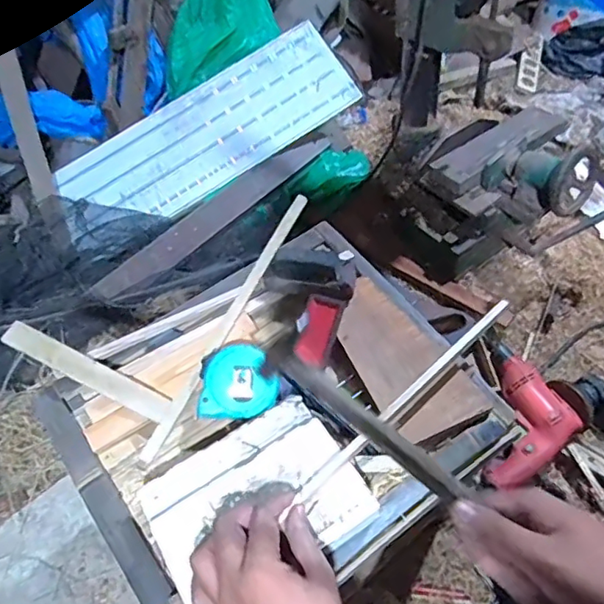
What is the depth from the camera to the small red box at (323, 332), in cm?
63.0
